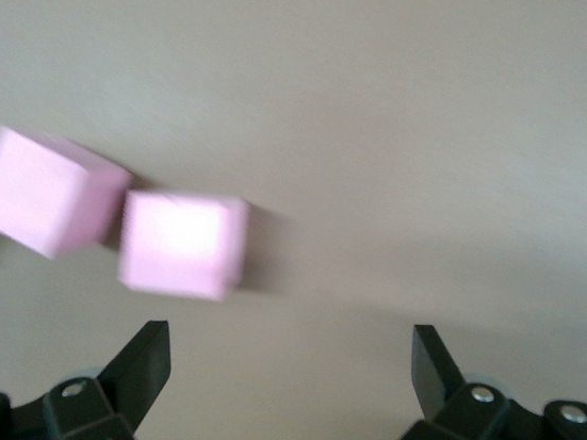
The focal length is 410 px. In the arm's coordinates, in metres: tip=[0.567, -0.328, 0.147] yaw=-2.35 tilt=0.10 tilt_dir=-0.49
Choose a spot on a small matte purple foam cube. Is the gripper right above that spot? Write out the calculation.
Small matte purple foam cube: pixel (48, 194)
Going straight down, the gripper lands at: (310, 270)
Gap right in the picture ≈ -0.164 m
Gap up in the picture ≈ 0.063 m
Picture right, in the arm's axes = (cos(yaw), sin(yaw)) = (cos(-2.35), sin(-2.35)) = (-0.703, -0.711)
Picture up, in the arm's axes = (-sin(yaw), cos(yaw)) = (0.711, -0.703)
Move = gap right · picture right + gap up · picture up = -0.164 · (-0.703, -0.711) + 0.063 · (0.711, -0.703) = (0.160, 0.072) m
Target = tip + move = (0.567, -0.328) + (0.160, 0.072) = (0.727, -0.256) m
Length of the move = √(0.160² + 0.072²) = 0.175 m
Lined up (within 0.02 m)? 0.175 ≥ 0.02, so no
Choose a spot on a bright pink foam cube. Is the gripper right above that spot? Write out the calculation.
Bright pink foam cube: pixel (182, 248)
Going straight down, the gripper lands at: (310, 270)
Gap right in the picture ≈ -0.078 m
Gap up in the picture ≈ 0.027 m
Picture right, in the arm's axes = (cos(yaw), sin(yaw)) = (cos(-2.35), sin(-2.35)) = (-0.703, -0.711)
Picture up, in the arm's axes = (-sin(yaw), cos(yaw)) = (0.711, -0.703)
Move = gap right · picture right + gap up · picture up = -0.078 · (-0.703, -0.711) + 0.027 · (0.711, -0.703) = (0.074, 0.036) m
Target = tip + move = (0.567, -0.328) + (0.074, 0.036) = (0.641, -0.292) m
Length of the move = √(0.074² + 0.036²) = 0.082 m
Lined up (within 0.02 m)? 0.082 ≥ 0.02, so no
